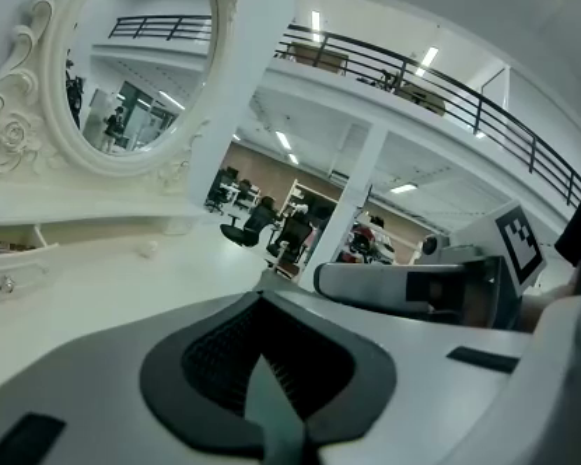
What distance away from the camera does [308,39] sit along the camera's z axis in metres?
2.50

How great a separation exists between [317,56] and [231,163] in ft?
9.96

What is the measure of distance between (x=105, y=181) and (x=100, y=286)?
282mm

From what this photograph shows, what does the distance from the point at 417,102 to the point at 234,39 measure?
10.429ft

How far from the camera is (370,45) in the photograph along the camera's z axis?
8.021 ft

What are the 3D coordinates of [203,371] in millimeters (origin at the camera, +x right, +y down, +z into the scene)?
(-30, 53, 69)

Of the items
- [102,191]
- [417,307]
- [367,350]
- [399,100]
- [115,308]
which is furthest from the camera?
[399,100]

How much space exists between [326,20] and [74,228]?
14.594 ft

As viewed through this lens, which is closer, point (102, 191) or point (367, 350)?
point (367, 350)

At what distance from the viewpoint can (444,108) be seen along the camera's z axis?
2.56 meters

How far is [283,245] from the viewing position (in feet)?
11.48

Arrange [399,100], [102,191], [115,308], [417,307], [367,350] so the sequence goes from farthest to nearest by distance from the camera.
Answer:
1. [399,100]
2. [102,191]
3. [115,308]
4. [417,307]
5. [367,350]

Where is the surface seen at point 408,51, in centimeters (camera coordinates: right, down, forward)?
(215.4, -292.0, 264.5)

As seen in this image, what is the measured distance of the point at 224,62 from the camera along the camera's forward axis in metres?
0.55

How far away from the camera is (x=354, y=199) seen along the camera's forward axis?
2715 mm

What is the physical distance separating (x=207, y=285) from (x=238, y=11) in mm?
845

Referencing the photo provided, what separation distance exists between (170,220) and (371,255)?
114.21 inches

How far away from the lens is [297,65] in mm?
2381

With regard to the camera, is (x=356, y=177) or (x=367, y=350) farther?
(x=356, y=177)

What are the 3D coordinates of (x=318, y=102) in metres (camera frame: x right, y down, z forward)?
(0.429, -1.719, 2.535)

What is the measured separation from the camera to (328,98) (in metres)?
2.50

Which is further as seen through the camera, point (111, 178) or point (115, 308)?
point (111, 178)

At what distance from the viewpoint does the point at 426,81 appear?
2.60 meters
